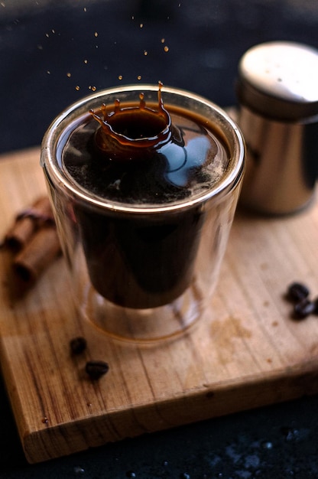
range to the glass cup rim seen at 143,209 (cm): 36.0
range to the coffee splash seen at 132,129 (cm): 38.1
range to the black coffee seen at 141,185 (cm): 36.8
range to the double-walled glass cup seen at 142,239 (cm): 37.3
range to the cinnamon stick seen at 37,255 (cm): 43.8
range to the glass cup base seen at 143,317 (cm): 43.0
